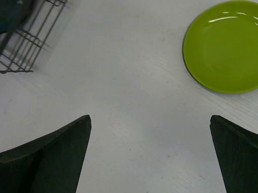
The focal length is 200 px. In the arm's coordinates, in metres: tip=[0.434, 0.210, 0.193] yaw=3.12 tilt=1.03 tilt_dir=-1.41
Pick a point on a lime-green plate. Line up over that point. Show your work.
Lime-green plate: at (235, 45)
Where the gripper would land: (184, 120)
Offset right in the picture ~ 0.087 m
Offset up in the picture ~ 0.118 m
Picture right, in the arm's axes = (cos(yaw), sin(yaw)) = (cos(3.12), sin(3.12)) = (-1.000, 0.022)
Picture up, in the arm's axes = (-sin(yaw), cos(yaw)) = (-0.022, -1.000)
Move = offset right * picture right + offset up * picture up = 0.087 * (-1.000, 0.022) + 0.118 * (-0.022, -1.000) = (-0.090, -0.116) m
New position = tip + move = (0.434, 0.210) + (-0.090, -0.116) = (0.344, 0.094) m
Distance to move = sqrt((-0.090)**2 + (-0.116)**2) = 0.147 m
Lined up before the move (within 0.02 m)? 0.147 >= 0.02, so no
